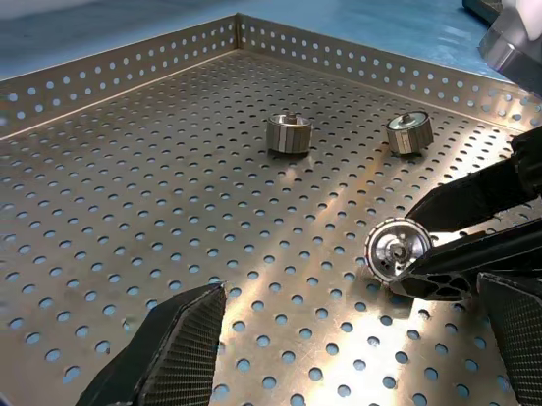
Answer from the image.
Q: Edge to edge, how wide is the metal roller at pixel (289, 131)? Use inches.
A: 1.3 in
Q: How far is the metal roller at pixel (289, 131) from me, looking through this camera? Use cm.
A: 29.5 cm
